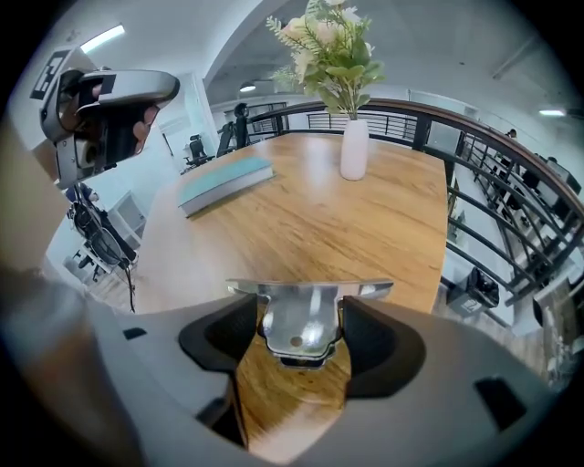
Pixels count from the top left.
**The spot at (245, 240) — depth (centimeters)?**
19.9 cm

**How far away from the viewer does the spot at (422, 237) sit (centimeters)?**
15.7 cm

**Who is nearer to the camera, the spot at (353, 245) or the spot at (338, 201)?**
the spot at (353, 245)

